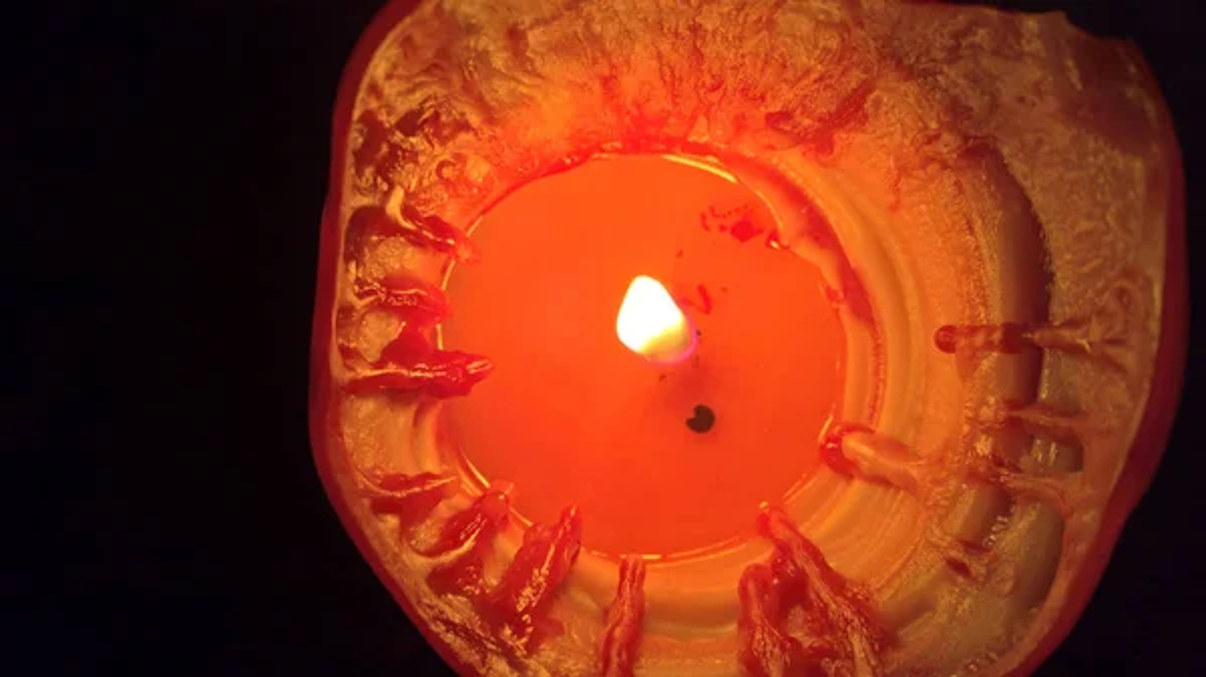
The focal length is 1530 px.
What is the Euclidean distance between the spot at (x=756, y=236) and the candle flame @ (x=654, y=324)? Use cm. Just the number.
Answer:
1.8
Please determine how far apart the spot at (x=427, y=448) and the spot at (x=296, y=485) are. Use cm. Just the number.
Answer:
2.0
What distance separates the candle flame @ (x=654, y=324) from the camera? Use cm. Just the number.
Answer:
17.1
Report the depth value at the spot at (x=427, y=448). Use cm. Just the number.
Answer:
17.0
